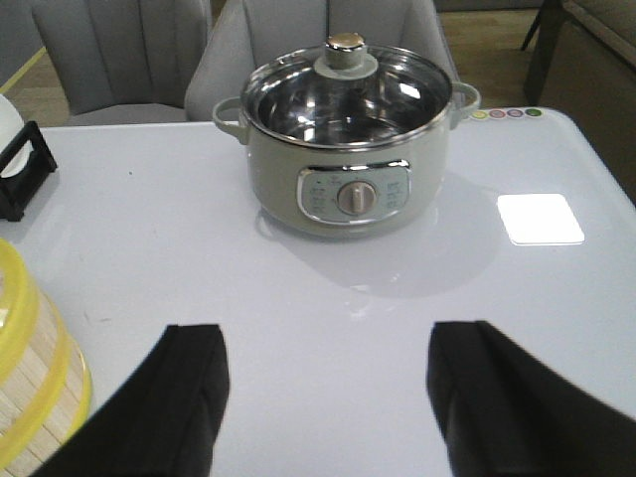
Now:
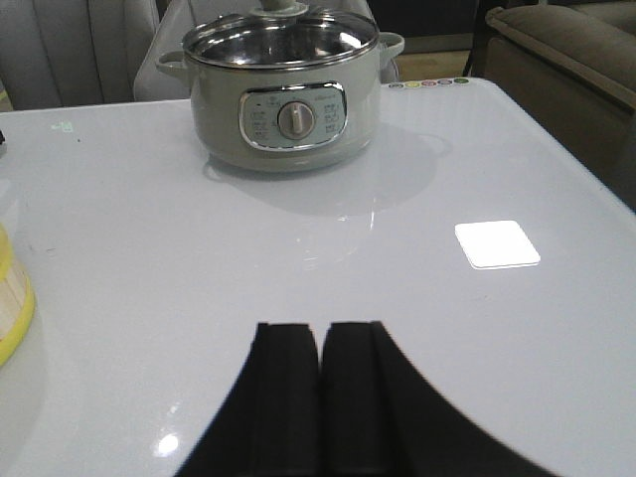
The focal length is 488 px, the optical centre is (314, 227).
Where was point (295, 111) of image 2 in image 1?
[357, 190]
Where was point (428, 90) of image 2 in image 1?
[496, 124]
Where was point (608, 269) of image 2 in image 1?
out of view
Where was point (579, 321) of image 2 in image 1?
out of view
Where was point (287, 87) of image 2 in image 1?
[350, 167]
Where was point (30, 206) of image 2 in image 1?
[84, 258]
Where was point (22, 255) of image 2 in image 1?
[78, 325]
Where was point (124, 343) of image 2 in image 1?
hidden
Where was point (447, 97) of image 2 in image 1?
[517, 136]
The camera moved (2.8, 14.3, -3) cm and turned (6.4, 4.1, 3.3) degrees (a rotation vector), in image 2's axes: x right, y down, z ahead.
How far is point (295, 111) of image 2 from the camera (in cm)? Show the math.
In image 1: (357, 190)
Lens distortion: small
With the camera's turn undone = (357, 190) rotated by (-6.4, -4.1, -3.3) degrees = (321, 243)
Shift in y = 243 − 111 = 132 px
Pixels from centre = 243 − 227 = 16 px
Depth = (focal length × move down − pixels from centre × move ahead) / shift = (488 × 14.3 − 16 × (-3)) / 132 = (6978.4 − (-48)) / 132 = 7026.4 / 132 = 53.2 cm
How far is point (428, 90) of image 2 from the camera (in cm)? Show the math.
In image 1: (496, 124)
Lens distortion: small
With the camera's turn undone = (496, 124) rotated by (-6.4, -4.1, -3.3) degrees = (450, 173)
Shift in y = 173 − 90 = 83 px
Pixels from centre = 173 − 227 = -54 px
Depth = (focal length × move down − pixels from centre × move ahead) / shift = (488 × 14.3 − (-54) × (-3)) / 83 = (6978.4 − 162) / 83 = 6816.4 / 83 = 82.1 cm
